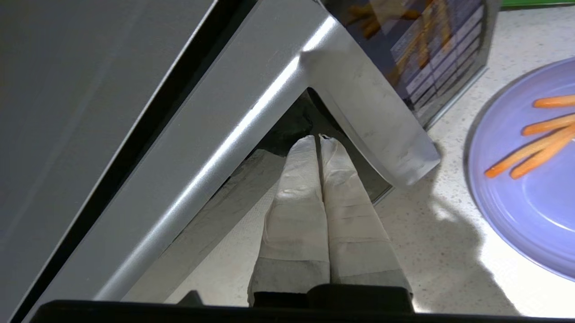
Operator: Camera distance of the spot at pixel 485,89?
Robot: 28.3 cm
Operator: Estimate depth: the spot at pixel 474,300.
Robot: 27.5 cm
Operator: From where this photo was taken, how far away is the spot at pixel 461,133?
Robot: 29.2 cm
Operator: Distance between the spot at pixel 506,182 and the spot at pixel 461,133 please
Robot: 6.1 cm
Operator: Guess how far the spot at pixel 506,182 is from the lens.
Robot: 26.7 cm
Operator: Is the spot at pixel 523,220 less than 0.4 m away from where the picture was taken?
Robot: yes
